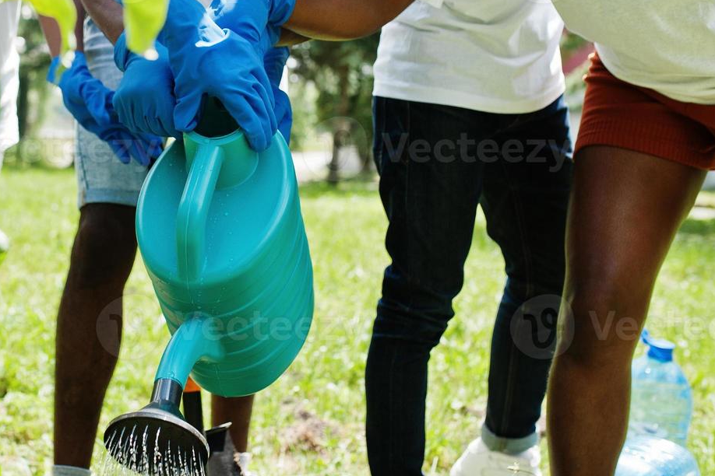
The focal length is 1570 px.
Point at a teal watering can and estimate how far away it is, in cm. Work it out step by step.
Position in the image: (218, 284)
Edges: (177, 474), (242, 133)
Size in the image = sqrt((242 - 177)^2 + (474 - 133)^2) = 347 px
Actual size ≈ 50.0 cm
Depth = focal length * actual size / size in the image = 1570 * 50.0 / 347 = 226.2 cm
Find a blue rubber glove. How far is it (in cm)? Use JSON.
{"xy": [215, 68], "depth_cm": 230.2}
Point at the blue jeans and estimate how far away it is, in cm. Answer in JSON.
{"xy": [434, 259], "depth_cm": 267.5}
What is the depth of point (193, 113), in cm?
232.8
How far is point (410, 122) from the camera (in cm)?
272.7
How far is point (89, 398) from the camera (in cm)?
276.2
